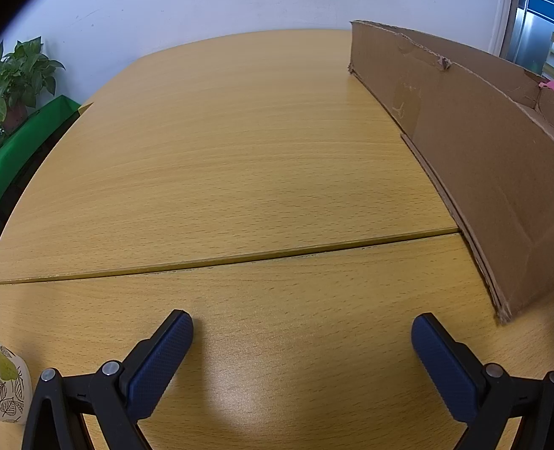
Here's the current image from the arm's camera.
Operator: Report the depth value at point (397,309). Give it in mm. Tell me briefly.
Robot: About 107 millimeters from the camera.
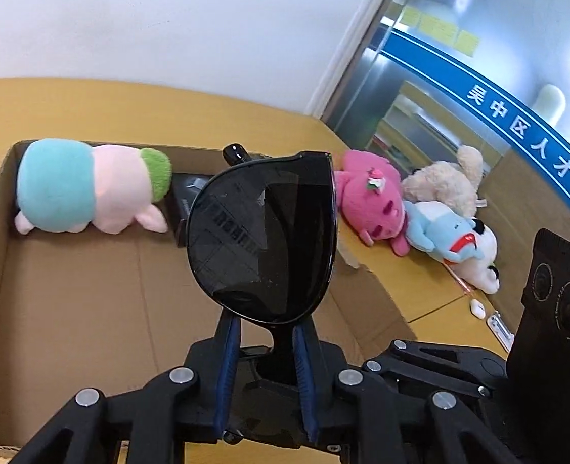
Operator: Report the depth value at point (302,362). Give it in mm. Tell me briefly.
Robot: About 87 millimeters from the camera.
